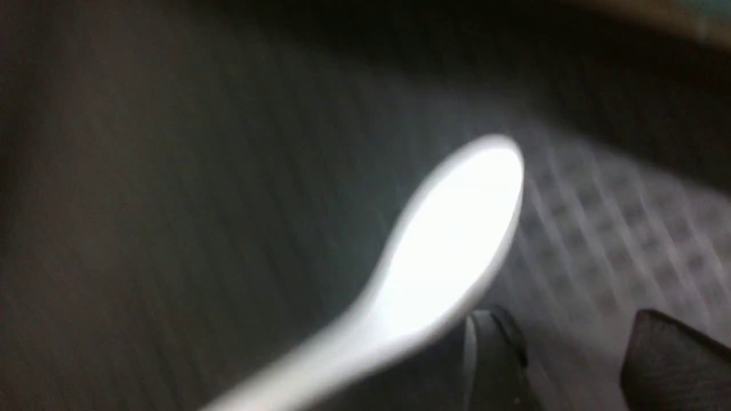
A string stretched from the spot at 288,85 to the spot at 377,188 would measure 5cm.
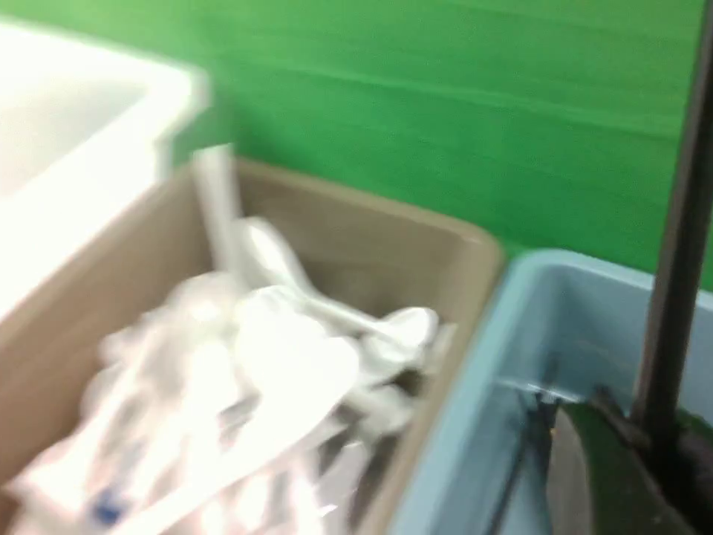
A string stretched from the spot at 273,461 to the spot at 249,312 would measure 10cm.
